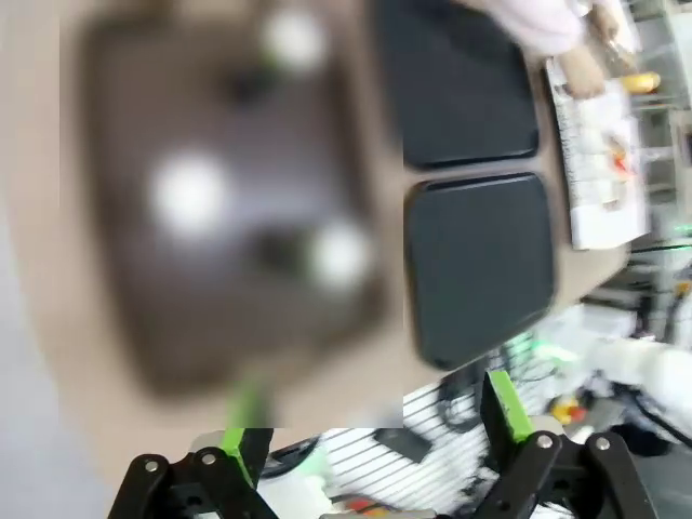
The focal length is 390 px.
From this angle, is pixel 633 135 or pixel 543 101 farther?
pixel 633 135

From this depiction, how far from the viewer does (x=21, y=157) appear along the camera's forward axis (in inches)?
10.37

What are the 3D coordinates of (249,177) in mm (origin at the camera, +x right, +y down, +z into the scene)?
(-96, -87, 378)

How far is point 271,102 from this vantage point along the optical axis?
0.380 m

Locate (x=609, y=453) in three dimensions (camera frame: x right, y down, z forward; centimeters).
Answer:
(6.7, 4.8, 7.6)

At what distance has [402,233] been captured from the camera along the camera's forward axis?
0.477 metres

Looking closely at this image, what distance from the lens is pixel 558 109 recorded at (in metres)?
0.612

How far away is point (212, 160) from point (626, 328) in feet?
8.965

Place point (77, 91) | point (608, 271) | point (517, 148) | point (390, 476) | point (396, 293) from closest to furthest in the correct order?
point (77, 91) < point (396, 293) < point (517, 148) < point (390, 476) < point (608, 271)

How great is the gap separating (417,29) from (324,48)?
0.518ft

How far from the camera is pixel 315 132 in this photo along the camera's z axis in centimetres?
40.7

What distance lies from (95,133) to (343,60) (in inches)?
11.18

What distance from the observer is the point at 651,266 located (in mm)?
2018

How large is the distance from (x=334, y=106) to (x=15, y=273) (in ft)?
1.240

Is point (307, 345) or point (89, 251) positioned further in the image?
point (307, 345)

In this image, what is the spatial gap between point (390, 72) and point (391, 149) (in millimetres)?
102

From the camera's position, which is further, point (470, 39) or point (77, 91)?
point (470, 39)

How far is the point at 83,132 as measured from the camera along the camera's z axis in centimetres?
29.1

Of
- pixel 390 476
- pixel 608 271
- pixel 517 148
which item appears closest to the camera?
pixel 517 148

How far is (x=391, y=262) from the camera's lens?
18.59 inches

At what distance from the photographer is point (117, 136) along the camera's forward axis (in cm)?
30.9

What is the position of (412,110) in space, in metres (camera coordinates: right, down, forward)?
(0.085, -0.196, 0.470)

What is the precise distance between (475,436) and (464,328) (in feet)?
1.400
